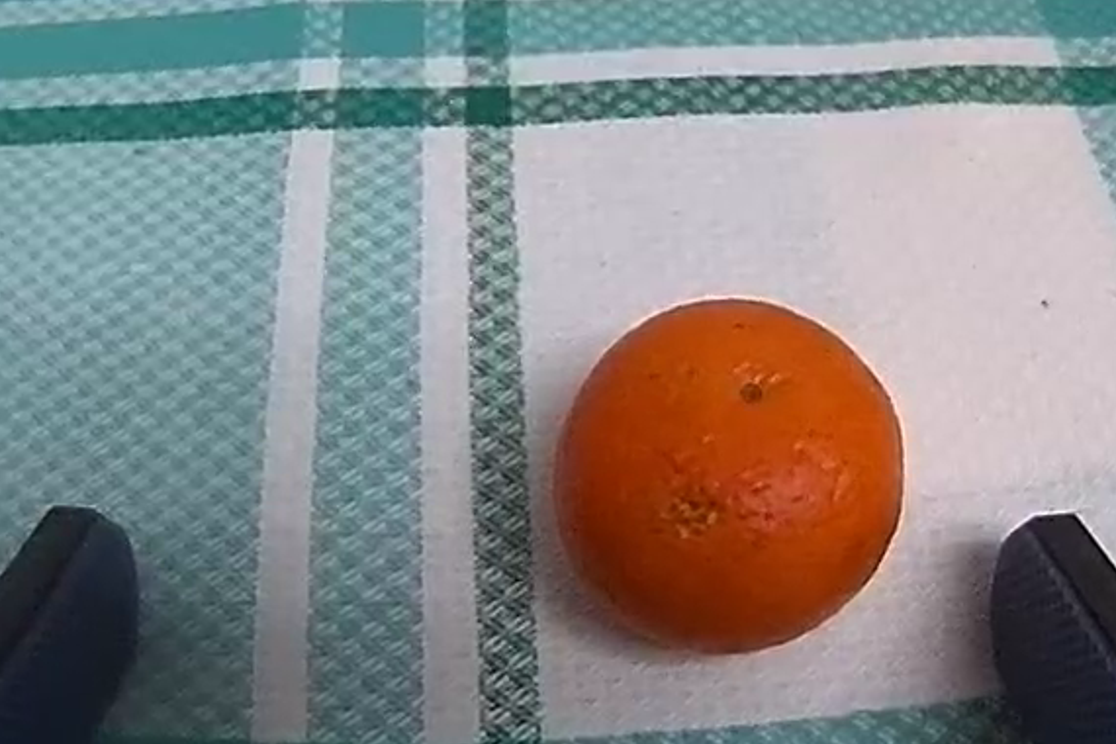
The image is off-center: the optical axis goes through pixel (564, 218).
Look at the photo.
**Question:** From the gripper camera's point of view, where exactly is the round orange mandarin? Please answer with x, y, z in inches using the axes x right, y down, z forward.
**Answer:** (0.6, 0.9, 3.9)

